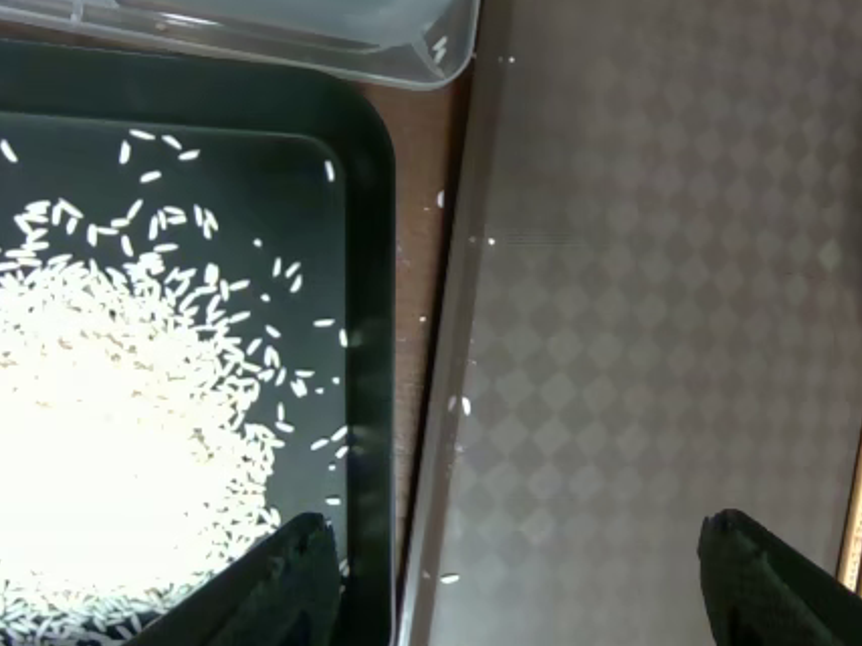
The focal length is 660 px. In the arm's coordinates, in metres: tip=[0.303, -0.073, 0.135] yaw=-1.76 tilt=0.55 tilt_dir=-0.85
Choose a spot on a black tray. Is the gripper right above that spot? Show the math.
Black tray: pixel (281, 120)
Going straight down, the gripper lands at: (371, 402)
Error right in the image: about -0.028 m
Error up in the image: about 0.092 m
Image right, in the arm's axes = (cos(yaw), sin(yaw)) = (cos(-1.76), sin(-1.76)) = (-0.188, -0.982)
Image up, in the arm's axes = (-sin(yaw), cos(yaw)) = (0.982, -0.188)
Move = error right * image right + error up * image up = -0.028 * (-0.188, -0.982) + 0.092 * (0.982, -0.188) = (0.096, 0.010) m
New position = tip + move = (0.303, -0.073) + (0.096, 0.010) = (0.399, -0.063) m
Length of the move = sqrt(0.096^2 + 0.010^2) = 0.097 m
Lined up (within 0.02 m)? 0.097 >= 0.02, so no
